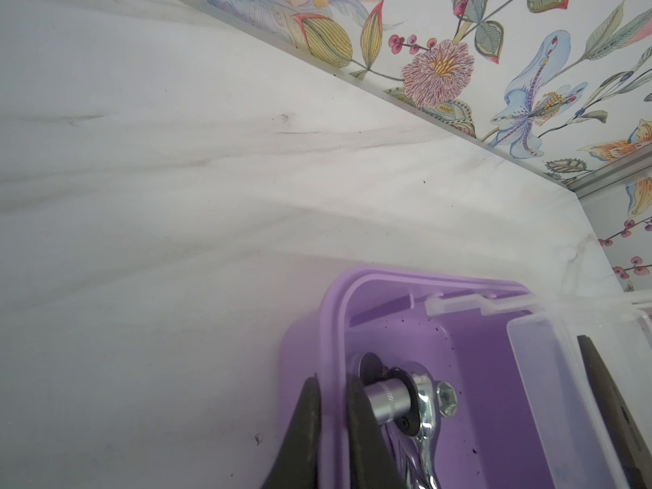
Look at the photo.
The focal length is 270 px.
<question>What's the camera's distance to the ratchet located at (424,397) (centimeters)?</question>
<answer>13.9 cm</answer>
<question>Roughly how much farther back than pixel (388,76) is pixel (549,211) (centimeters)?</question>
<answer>8.9 cm</answer>
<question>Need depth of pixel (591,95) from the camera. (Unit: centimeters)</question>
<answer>37.1 cm</answer>
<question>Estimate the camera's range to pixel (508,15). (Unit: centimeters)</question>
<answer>27.6 cm</answer>
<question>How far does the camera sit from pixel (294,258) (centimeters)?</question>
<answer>18.1 cm</answer>
